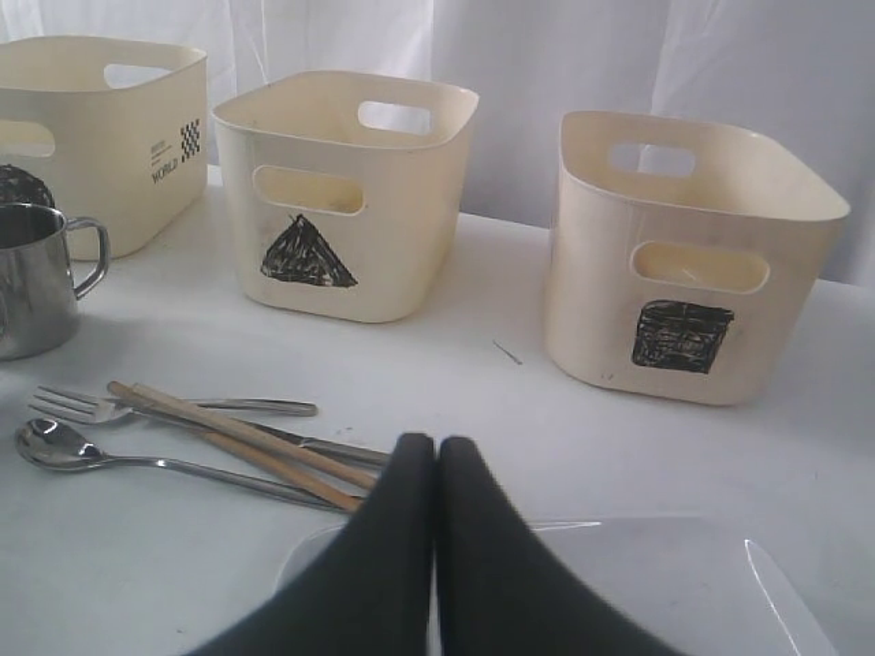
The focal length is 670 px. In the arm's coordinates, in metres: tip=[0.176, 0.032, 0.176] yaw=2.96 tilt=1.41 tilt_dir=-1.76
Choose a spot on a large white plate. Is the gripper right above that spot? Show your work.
Large white plate: at (658, 588)
Going straight down, the gripper lands: below the picture
Offset right in the picture ≈ 0.117 m
Offset up in the picture ≈ 0.125 m
Picture right, in the arm's axes = (cos(yaw), sin(yaw)) = (cos(2.96), sin(2.96)) = (-0.984, 0.181)
Picture up, in the arm's axes = (-sin(yaw), cos(yaw)) = (-0.181, -0.984)
Move = offset right × picture right + offset up × picture up = 0.117 × (-0.984, 0.181) + 0.125 × (-0.181, -0.984) = (-0.138, -0.102) m
Goal = tip + move = (0.176, 0.032) + (-0.138, -0.102) = (0.038, -0.070) m
Length of the move = √((-0.138)² + (-0.102)²) = 0.172 m
Lined up (within 0.02 m)? 0.172 ≥ 0.02, so no
